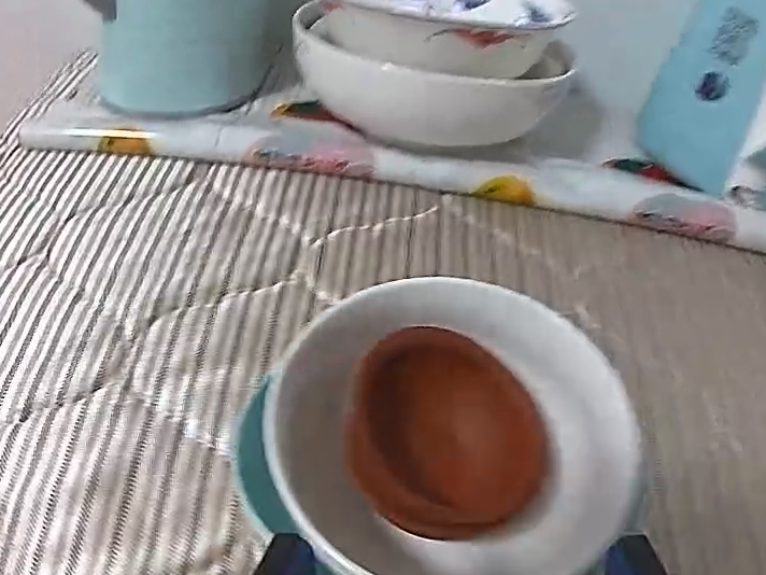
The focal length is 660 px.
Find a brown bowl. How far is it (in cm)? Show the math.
Pixel: (445, 447)
Opposite edges: (368, 353), (512, 521)
Size in pixels = √((512 − 368)² + (521 − 353)²) = 221 px
Physical size ≈ 7.2 cm
Distance from the camera = focal length × physical size / size in pixels = 660 × 7.2 / 221 = 21.5 cm
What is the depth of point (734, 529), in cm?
29.6
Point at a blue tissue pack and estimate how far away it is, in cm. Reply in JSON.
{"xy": [752, 86], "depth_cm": 39.7}
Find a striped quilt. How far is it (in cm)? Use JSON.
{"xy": [42, 495], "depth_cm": 23.4}
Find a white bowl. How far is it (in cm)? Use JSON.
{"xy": [585, 452], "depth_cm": 23.1}
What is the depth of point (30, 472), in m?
0.24
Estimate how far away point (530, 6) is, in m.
0.43
